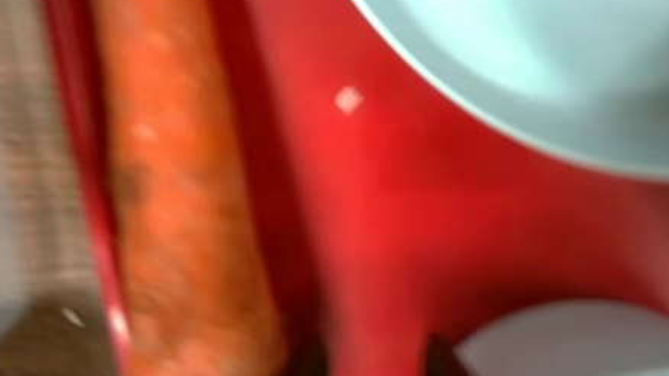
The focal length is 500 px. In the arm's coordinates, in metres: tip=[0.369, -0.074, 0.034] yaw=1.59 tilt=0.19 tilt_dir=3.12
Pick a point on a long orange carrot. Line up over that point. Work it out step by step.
Long orange carrot: pixel (206, 340)
Going straight down, the gripper lands at: (375, 264)
Gap right in the image ~ -0.034 m
Gap up in the image ~ -0.001 m
Image right, in the arm's axes = (cos(yaw), sin(yaw)) = (cos(1.59), sin(1.59)) = (-0.019, 1.000)
Image up, in the arm's axes = (-sin(yaw), cos(yaw)) = (-1.000, -0.019)
Move = gap right * image right + gap up * image up = -0.034 * (-0.019, 1.000) + (-0.001) * (-1.000, -0.019) = (0.002, -0.034) m
Goal = tip + move = (0.369, -0.074) + (0.002, -0.034) = (0.371, -0.108) m
Distance to move = sqrt(0.002**2 + (-0.034)**2) = 0.034 m
Lined up before moving (within 0.02 m)? 0.034 >= 0.02, so no
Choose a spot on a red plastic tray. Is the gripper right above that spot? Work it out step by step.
Red plastic tray: pixel (442, 230)
Going straight down, the gripper lands at: (375, 264)
Gap right in the image ~ 0.018 m
Gap up in the image ~ 0.011 m
Image right, in the arm's axes = (cos(yaw), sin(yaw)) = (cos(1.59), sin(1.59)) = (-0.019, 1.000)
Image up, in the arm's axes = (-sin(yaw), cos(yaw)) = (-1.000, -0.019)
Move = gap right * image right + gap up * image up = 0.018 * (-0.019, 1.000) + 0.011 * (-1.000, -0.019) = (-0.011, 0.018) m
Goal = tip + move = (0.369, -0.074) + (-0.011, 0.018) = (0.358, -0.056) m
Distance to move = sqrt((-0.011)**2 + 0.018**2) = 0.021 m
Lined up (within 0.02 m)? 0.021 >= 0.02, so no
